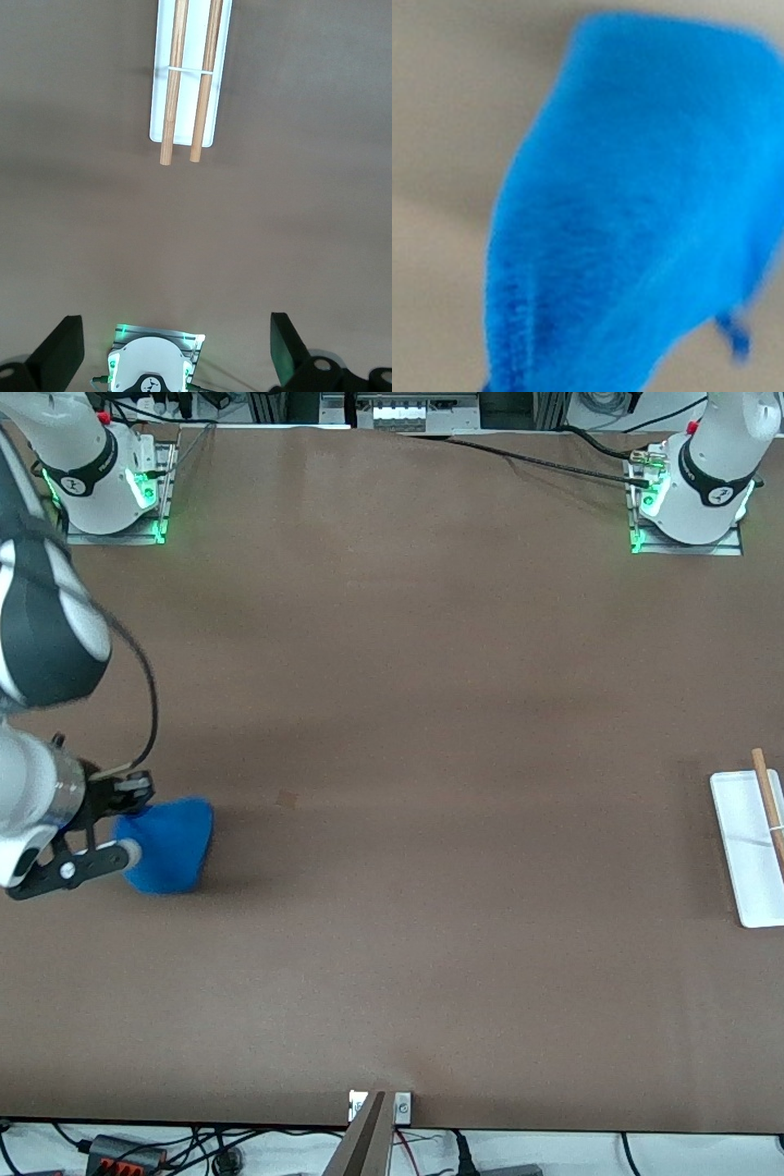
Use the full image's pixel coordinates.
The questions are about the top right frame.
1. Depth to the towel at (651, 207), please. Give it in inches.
about 7.9 in
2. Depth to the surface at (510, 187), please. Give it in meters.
about 0.200 m
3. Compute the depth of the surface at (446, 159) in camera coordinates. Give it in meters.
about 0.415 m
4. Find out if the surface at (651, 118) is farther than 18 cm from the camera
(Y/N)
Y
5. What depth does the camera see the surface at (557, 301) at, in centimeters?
about 16.6 cm
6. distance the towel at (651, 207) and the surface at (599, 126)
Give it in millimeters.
about 37 mm
